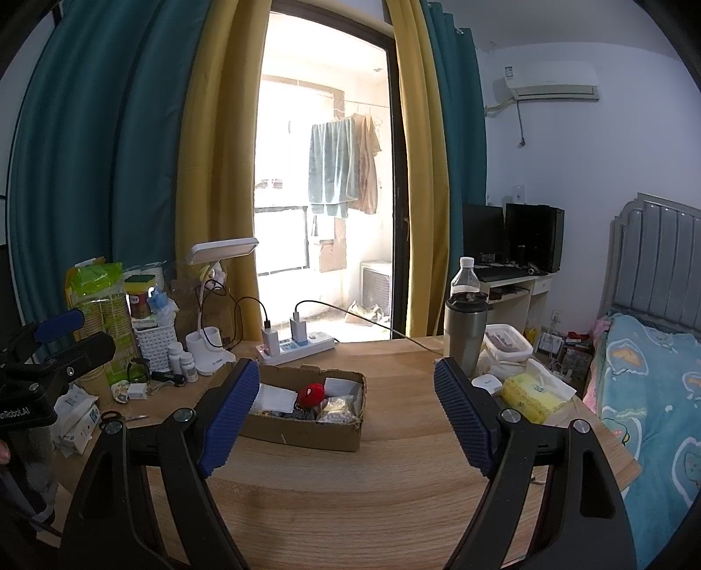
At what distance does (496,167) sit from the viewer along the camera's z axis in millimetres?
1802

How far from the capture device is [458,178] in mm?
1116

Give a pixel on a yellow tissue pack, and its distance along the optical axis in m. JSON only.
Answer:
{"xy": [532, 394], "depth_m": 0.342}

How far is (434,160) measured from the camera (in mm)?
1040

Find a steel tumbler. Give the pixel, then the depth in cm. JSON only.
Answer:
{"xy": [464, 333], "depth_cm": 46.9}

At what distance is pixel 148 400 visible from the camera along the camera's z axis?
405 mm

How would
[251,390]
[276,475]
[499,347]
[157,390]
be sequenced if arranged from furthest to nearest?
[499,347] → [157,390] → [276,475] → [251,390]

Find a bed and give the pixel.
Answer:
(656, 394)

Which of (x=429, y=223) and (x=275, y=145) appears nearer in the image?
(x=429, y=223)

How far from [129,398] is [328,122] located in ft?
6.393

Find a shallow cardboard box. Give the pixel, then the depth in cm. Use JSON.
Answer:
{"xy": [307, 432], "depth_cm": 32.9}

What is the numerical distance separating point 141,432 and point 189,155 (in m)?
0.758

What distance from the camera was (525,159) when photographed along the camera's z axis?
160.6cm

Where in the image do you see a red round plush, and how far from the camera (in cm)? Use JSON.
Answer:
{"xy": [312, 391], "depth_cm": 39.5}

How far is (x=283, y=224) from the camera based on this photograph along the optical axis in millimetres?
2146

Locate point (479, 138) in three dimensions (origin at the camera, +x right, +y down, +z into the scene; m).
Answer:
(0.863, -0.959, 1.404)

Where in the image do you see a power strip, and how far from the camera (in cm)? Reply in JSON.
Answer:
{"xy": [298, 347], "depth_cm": 62.0}

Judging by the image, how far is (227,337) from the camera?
2.143 ft

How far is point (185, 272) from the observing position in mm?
678

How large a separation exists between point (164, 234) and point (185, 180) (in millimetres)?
187

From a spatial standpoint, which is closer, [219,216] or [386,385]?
[386,385]

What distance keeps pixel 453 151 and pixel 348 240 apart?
3.677 feet

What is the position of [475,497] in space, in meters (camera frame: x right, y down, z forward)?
(0.163, 0.266, 0.234)
